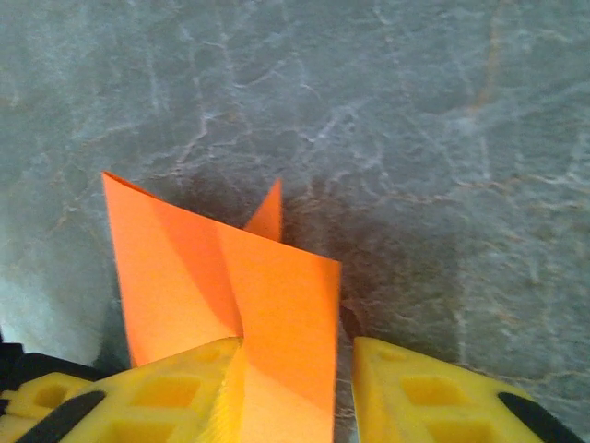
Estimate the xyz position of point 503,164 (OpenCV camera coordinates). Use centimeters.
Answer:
(4.0, -1.1, 7.1)

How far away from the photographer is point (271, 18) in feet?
0.309

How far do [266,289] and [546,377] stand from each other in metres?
0.065

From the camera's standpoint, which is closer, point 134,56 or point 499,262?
point 499,262

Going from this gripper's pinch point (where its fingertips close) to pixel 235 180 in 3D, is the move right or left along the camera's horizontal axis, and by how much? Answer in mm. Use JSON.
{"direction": "left", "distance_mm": 20}

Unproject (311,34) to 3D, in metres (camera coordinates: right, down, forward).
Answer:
(0.003, -0.045, 0.089)

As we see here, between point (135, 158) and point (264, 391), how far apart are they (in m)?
0.095

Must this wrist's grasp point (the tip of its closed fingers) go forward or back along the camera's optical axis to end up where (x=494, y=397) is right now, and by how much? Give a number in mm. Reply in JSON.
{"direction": "back", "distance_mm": 31}

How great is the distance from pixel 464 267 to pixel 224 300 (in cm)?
6.5

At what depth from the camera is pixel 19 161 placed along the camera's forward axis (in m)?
0.193

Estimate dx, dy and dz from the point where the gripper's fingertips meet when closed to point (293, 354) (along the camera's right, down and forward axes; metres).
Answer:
(-0.002, 0.003, 0.007)

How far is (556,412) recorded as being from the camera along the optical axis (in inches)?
2.85

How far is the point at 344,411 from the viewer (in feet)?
0.332

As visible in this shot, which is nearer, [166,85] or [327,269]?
[327,269]

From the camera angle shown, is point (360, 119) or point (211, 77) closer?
point (360, 119)

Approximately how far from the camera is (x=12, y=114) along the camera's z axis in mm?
189

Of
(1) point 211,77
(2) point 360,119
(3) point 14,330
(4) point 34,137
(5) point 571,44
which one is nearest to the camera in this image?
(5) point 571,44

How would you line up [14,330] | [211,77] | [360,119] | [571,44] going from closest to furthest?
[571,44] → [360,119] → [211,77] → [14,330]

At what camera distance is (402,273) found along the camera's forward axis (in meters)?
0.086

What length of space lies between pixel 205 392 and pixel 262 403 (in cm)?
4.9

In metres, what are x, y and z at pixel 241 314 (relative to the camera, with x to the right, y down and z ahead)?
(-0.016, 0.027, 0.102)

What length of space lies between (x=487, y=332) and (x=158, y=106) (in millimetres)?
119

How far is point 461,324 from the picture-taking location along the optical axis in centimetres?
8.0

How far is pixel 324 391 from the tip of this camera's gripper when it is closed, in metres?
0.017

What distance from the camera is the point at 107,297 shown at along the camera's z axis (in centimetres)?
16.5

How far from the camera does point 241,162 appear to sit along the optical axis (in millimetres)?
108

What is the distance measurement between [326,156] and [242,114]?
30 millimetres
